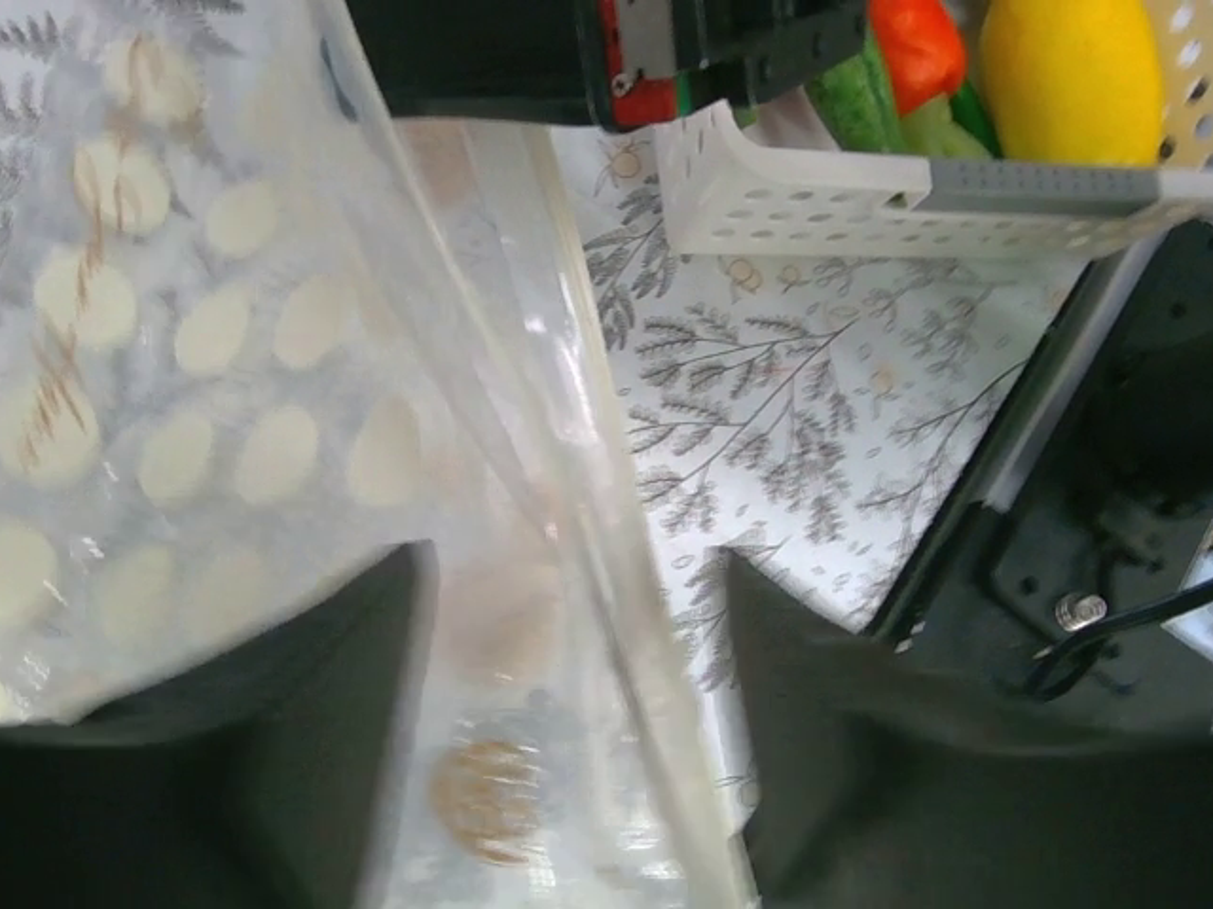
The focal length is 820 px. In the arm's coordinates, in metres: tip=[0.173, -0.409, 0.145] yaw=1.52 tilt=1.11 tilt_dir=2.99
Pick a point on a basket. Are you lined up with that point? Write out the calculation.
Basket: pixel (978, 207)
Spot straight below the gripper: (496, 606)
Error right in the image: about 0.141 m
Error up in the image: about 0.121 m
Image right, in the arm's axes = (cos(yaw), sin(yaw)) = (cos(1.52), sin(1.52)) = (0.051, 0.999)
Image up, in the arm's axes = (-sin(yaw), cos(yaw)) = (-0.999, 0.051)
Move = error right * image right + error up * image up = 0.141 * (0.051, 0.999) + 0.121 * (-0.999, 0.051) = (-0.114, 0.147) m
Goal = tip + move = (0.173, -0.409) + (-0.114, 0.147) = (0.059, -0.262) m
Distance to move = sqrt((-0.114)^2 + 0.147^2) = 0.186 m
Lined up (within 0.02 m)? 0.186 >= 0.02, so no
